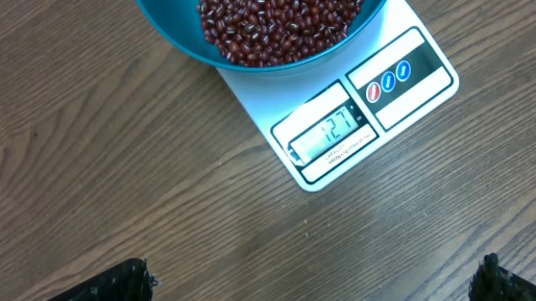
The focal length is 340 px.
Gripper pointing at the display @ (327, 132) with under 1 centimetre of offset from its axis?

No

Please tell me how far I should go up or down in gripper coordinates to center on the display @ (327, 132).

Down: 2.7 centimetres

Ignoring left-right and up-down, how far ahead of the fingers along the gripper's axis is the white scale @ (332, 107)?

Approx. 18.6 centimetres

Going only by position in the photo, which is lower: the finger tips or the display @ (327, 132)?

The finger tips

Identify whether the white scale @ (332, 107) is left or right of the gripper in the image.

Right

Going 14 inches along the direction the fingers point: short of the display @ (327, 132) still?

No

